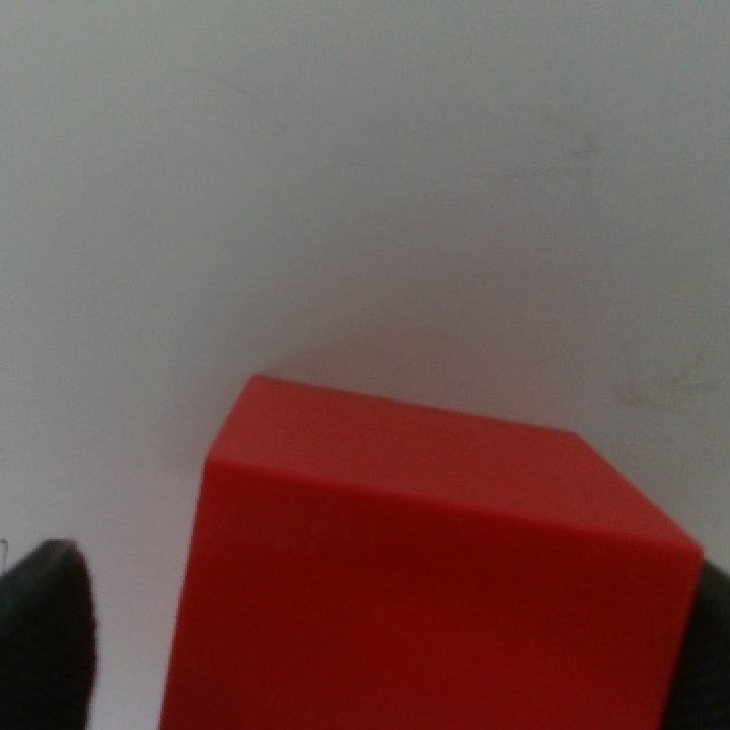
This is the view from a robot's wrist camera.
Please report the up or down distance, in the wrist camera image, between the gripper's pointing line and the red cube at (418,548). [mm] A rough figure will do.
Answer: 18 up
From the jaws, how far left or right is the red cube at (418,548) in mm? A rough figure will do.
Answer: 4 to the right
